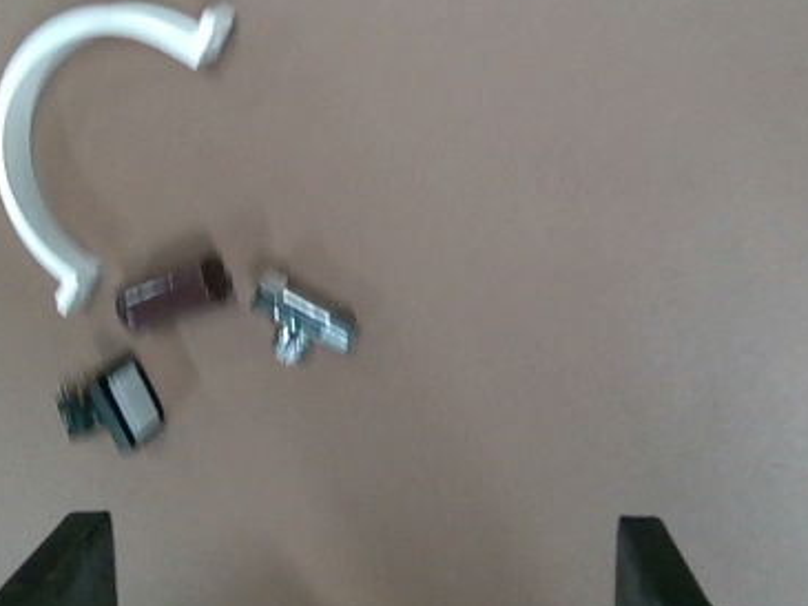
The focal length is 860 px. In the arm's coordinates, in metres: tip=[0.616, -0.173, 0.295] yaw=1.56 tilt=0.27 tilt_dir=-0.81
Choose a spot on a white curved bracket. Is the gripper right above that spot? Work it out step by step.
White curved bracket: pixel (187, 40)
Spot straight below the gripper: (509, 203)
Error right in the picture ≈ -0.165 m
Error up in the picture ≈ 0.086 m
Picture right, in the arm's axes = (cos(yaw), sin(yaw)) = (cos(1.56), sin(1.56)) = (0.011, 1.000)
Picture up, in the arm's axes = (-sin(yaw), cos(yaw)) = (-1.000, 0.011)
Move = error right × picture right + error up × picture up = -0.165 × (0.011, 1.000) + 0.086 × (-1.000, 0.011) = (-0.088, -0.164) m
Goal = tip + move = (0.616, -0.173) + (-0.088, -0.164) = (0.528, -0.337) m
Length of the move = √((-0.088)² + (-0.164)²) = 0.186 m
Lined up (within 0.02 m)? 0.186 ≥ 0.02, so no
